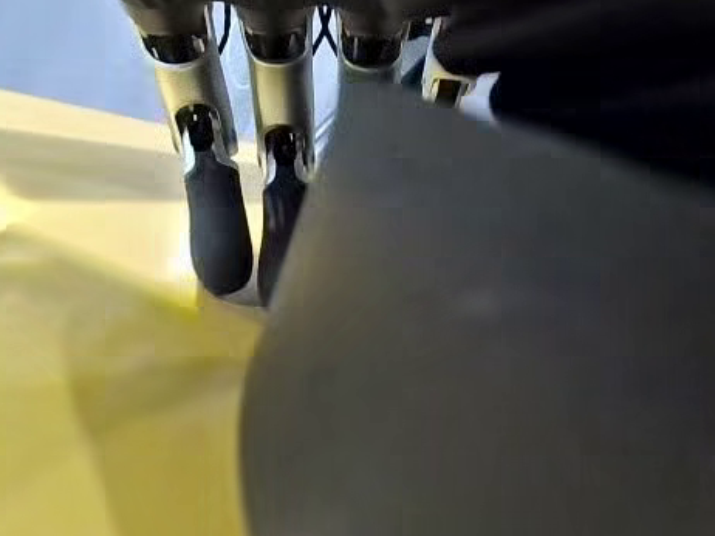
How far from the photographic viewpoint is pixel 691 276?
0.053 m

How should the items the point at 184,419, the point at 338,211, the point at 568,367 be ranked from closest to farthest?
the point at 568,367
the point at 338,211
the point at 184,419

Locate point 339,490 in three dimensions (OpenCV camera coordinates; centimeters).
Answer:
(-0.3, 3.1, 6.7)

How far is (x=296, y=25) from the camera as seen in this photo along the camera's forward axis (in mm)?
99

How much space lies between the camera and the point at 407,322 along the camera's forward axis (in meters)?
0.065

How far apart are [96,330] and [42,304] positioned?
0.053ft

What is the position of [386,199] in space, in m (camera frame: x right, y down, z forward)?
(0.004, -0.010, 0.072)

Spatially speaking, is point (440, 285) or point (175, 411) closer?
point (440, 285)

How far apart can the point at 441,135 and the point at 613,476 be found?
0.148ft

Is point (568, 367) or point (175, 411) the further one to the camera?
point (175, 411)

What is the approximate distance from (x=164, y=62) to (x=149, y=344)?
68 millimetres

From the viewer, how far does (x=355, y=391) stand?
69 mm

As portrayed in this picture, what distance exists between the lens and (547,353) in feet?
0.183

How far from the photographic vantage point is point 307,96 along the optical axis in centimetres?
12.2

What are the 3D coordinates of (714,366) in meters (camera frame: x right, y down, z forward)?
(0.034, 0.009, 0.050)

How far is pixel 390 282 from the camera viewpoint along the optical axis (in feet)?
0.223

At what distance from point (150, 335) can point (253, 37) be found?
0.077 m

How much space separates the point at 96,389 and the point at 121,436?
1.4 centimetres

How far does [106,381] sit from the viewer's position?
0.350 feet

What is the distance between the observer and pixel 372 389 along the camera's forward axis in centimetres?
6.7

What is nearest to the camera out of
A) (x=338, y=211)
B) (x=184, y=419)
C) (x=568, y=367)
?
(x=568, y=367)
